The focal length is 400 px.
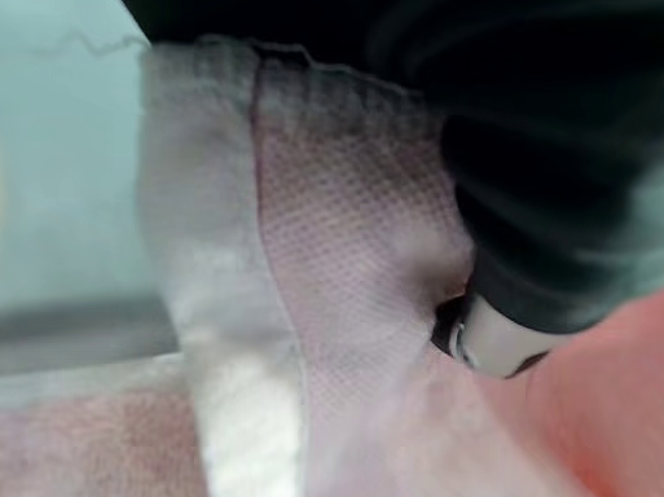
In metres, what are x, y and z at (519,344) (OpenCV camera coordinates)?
(0.040, 0.021, 0.083)

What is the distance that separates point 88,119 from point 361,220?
17.0 cm

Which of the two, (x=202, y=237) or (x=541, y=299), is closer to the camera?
(x=541, y=299)

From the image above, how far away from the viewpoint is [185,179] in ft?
0.297

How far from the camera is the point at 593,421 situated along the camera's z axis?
0.179 metres

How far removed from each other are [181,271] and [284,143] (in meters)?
0.040

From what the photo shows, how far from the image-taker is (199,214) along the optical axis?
9.4cm

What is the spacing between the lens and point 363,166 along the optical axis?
3.59 inches

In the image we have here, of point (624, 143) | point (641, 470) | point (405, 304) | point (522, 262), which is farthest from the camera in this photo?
point (641, 470)

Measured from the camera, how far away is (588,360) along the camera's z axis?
0.589 feet

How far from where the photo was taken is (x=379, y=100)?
90 millimetres

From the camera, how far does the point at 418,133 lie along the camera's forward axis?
0.091 meters

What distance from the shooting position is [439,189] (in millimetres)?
90

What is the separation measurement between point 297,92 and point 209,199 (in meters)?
0.030

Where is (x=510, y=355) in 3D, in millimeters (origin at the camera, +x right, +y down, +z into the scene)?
(40, 24, 86)

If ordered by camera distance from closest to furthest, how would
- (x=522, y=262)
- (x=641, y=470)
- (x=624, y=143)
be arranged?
(x=624, y=143) < (x=522, y=262) < (x=641, y=470)

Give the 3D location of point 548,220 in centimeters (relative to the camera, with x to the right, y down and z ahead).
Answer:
(3.4, -0.4, 6.2)

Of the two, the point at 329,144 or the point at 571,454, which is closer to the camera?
the point at 329,144

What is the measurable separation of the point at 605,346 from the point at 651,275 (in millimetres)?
145

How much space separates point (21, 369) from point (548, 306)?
0.750ft

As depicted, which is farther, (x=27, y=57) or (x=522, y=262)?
(x=27, y=57)

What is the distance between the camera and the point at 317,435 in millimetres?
113
